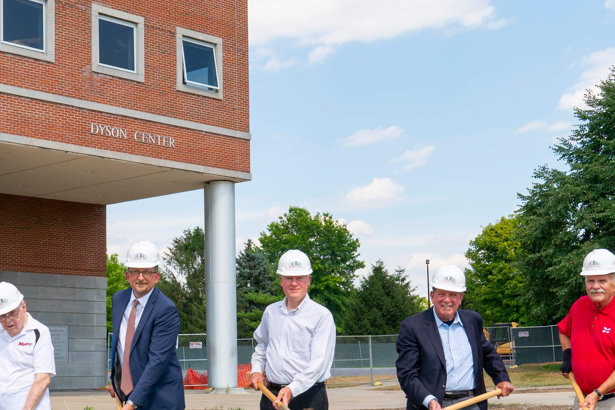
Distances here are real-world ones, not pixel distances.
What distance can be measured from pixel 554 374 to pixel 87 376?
16.1m

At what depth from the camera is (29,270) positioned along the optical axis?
2945cm

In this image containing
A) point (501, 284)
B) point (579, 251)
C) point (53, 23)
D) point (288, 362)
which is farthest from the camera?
point (501, 284)

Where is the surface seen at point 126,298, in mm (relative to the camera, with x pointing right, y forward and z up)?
(-1183, 6837, -606)

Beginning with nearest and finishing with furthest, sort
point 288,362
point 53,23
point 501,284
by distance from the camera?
point 288,362, point 53,23, point 501,284

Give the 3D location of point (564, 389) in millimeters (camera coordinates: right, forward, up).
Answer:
(6166, 26014, -4453)

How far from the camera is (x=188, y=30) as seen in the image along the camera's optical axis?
27409 millimetres

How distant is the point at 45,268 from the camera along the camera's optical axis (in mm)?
29759

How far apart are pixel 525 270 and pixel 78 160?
861 inches

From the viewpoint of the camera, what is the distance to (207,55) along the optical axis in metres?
28.0

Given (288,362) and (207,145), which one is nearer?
(288,362)

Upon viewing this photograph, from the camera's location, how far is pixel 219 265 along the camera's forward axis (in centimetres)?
2754

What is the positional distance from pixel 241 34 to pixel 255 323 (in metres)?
39.7

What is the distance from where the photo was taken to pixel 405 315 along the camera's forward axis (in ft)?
208

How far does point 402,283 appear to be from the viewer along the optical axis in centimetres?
6259

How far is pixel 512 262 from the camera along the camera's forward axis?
1949 inches

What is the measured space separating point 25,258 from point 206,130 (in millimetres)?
6653

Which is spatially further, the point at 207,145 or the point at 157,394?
the point at 207,145

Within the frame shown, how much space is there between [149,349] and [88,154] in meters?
18.6

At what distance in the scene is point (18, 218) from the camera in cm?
2949

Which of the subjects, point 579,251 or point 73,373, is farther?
point 579,251

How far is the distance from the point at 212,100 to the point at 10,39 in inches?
236

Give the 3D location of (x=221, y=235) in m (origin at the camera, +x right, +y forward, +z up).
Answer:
(-2.28, 27.85, -0.81)
